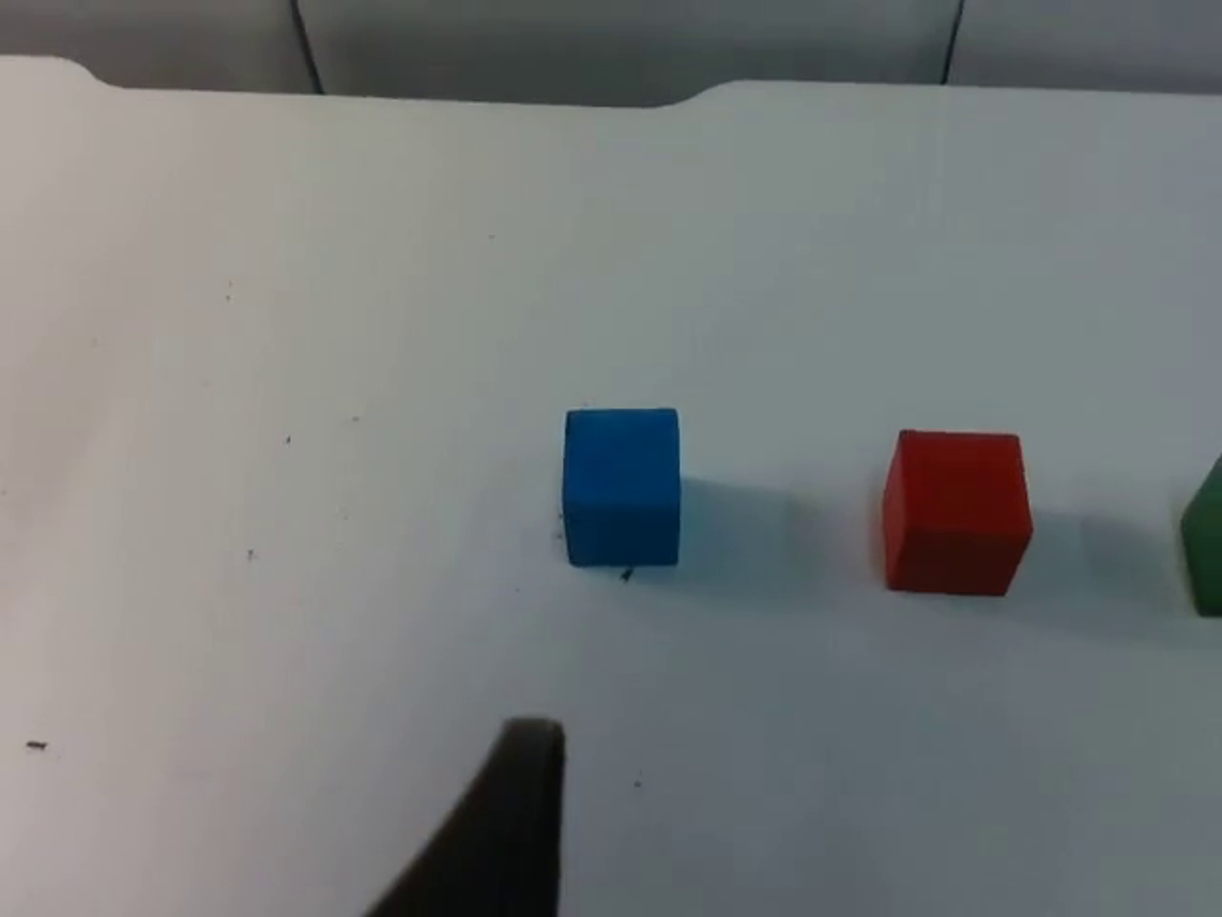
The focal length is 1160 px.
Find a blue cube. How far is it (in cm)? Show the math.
Location: (621, 486)
Endpoints: (621, 409), (621, 566)
Apparent span = 566 - 409 = 157 px
Actual span: about 6.8 cm
Distance = focal length * actual span / apparent span = 1160 * 6.8 / 157 = 50.2 cm
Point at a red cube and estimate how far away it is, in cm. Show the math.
Location: (955, 511)
Endpoints: (957, 432), (957, 595)
Apparent span = 595 - 432 = 163 px
Actual span: about 6.9 cm
Distance = focal length * actual span / apparent span = 1160 * 6.9 / 163 = 49.1 cm
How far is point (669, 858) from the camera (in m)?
0.44
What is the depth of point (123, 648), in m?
0.50
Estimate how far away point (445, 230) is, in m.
0.64
